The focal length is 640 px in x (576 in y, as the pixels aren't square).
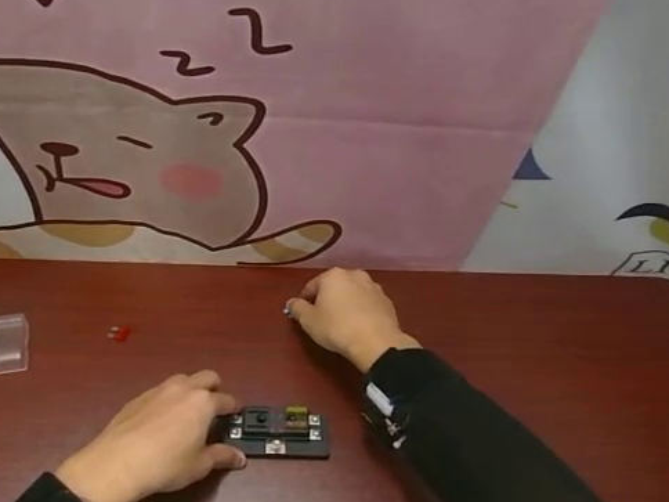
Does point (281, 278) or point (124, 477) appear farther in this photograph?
point (281, 278)

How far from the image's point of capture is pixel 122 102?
0.553 metres

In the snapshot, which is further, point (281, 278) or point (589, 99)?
point (281, 278)

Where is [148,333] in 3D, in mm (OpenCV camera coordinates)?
(-200, 98, 669)

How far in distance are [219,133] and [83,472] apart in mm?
334

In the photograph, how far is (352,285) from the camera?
2.040 ft

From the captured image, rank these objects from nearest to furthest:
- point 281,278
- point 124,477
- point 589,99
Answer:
point 124,477
point 589,99
point 281,278

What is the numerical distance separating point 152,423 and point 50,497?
9.3 centimetres

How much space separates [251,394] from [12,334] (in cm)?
26.0

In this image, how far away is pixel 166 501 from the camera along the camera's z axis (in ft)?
1.805

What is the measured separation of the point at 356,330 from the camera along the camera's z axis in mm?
575

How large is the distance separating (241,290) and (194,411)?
24.5cm

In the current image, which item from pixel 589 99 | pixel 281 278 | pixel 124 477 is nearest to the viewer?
pixel 124 477

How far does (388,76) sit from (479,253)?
11.89 inches

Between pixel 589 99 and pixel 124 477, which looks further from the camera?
pixel 589 99

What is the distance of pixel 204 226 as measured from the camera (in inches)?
27.42

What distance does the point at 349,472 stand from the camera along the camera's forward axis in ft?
1.943

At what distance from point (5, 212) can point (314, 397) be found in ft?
1.298

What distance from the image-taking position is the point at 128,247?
2.360 ft

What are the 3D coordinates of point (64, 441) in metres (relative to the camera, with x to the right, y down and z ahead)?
(-0.248, 0.194, 0.563)

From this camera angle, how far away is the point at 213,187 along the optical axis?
0.645m

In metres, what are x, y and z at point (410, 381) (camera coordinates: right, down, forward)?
(0.059, 0.117, 0.528)

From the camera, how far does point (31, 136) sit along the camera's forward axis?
1.889 ft
